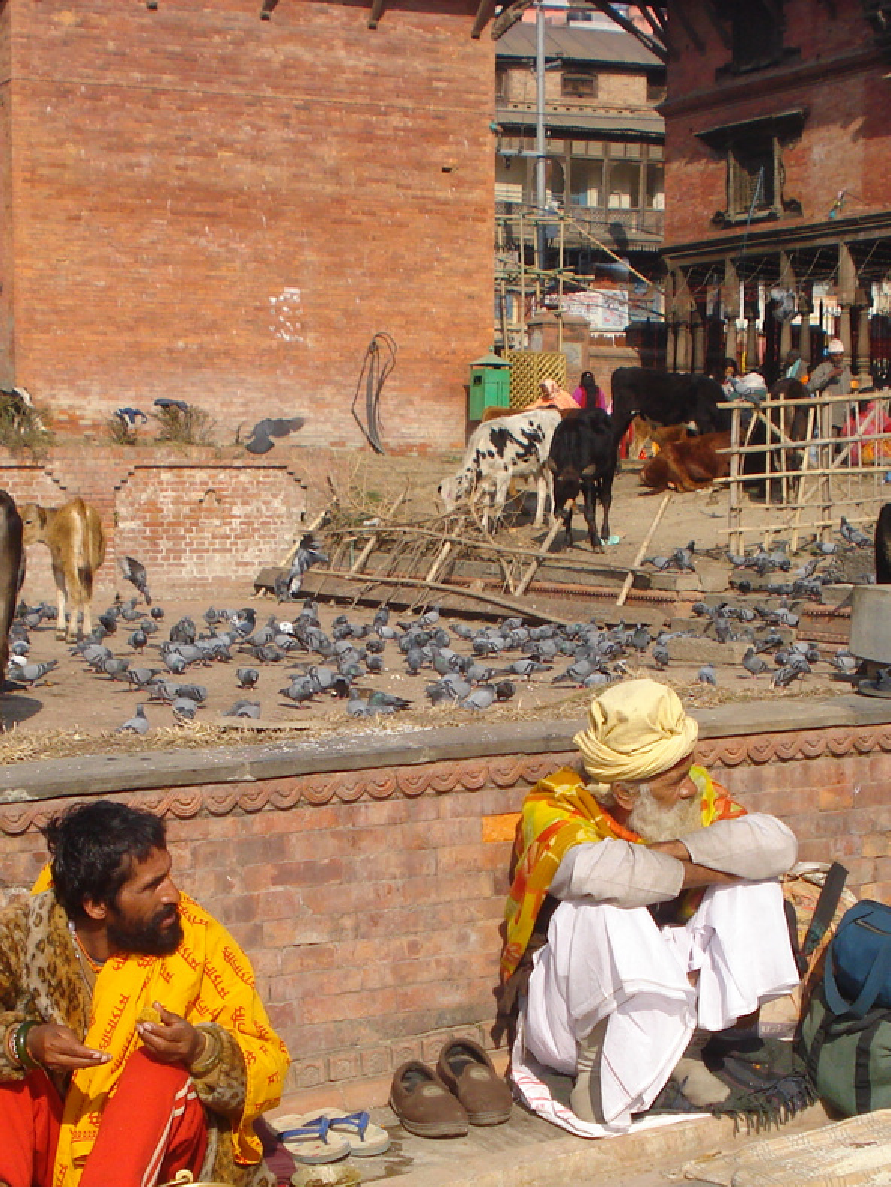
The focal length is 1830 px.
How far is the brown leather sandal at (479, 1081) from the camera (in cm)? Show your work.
Edge pixels: (450, 1039), (503, 1123)
Real size ~ 30.3 cm
Apparent size = sqrt((503 - 450)**2 + (1123 - 1039)**2) = 99 px
Distance = focal length * real size / apparent size = 1830 * 30.3 / 99 = 560.1 cm
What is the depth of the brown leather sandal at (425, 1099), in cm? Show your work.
Edge pixels: (399, 1066), (459, 1136)
Real size ~ 28.1 cm
Apparent size = sqrt((459 - 399)**2 + (1136 - 1066)**2) = 92 px
Distance = focal length * real size / apparent size = 1830 * 28.1 / 92 = 558.9 cm
